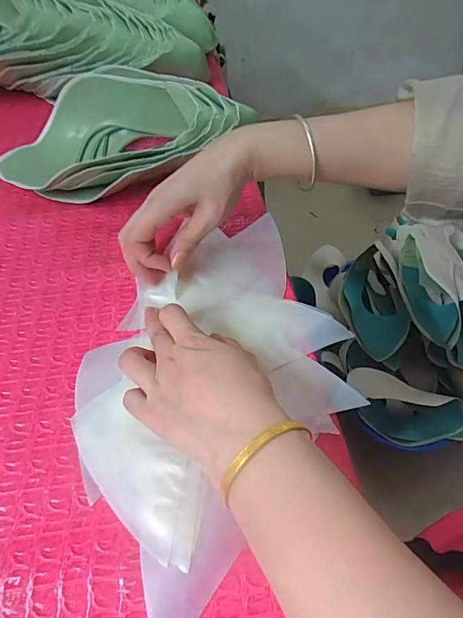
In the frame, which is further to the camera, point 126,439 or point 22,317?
point 22,317

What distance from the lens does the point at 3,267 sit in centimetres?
38.5

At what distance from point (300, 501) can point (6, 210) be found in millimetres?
413

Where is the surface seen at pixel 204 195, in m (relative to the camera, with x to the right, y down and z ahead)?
(-0.020, -0.083, 0.308)

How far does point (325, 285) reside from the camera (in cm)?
112.6

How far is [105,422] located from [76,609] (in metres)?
0.103

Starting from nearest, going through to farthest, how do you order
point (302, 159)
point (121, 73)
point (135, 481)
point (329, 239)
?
point (135, 481), point (302, 159), point (121, 73), point (329, 239)

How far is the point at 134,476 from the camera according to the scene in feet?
0.850

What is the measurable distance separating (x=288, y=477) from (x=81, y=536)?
0.146 m

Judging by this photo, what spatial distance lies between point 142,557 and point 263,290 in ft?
0.691

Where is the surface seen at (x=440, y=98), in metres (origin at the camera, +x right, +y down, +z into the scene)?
(0.146, -0.147, 0.294)

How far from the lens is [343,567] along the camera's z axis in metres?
0.145

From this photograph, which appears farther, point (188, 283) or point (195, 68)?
point (195, 68)

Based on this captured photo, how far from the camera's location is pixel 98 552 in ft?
0.776

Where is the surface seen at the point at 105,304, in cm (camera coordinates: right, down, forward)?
(-10.5, -0.4, 35.1)

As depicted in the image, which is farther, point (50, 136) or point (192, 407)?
point (50, 136)

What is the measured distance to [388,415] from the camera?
2.841 feet

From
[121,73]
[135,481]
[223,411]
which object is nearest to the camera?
[223,411]

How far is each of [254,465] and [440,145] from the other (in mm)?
258

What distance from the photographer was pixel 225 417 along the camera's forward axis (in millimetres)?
210

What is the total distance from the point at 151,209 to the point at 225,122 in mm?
155

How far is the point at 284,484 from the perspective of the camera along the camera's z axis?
17.1 centimetres

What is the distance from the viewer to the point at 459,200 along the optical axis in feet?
1.062
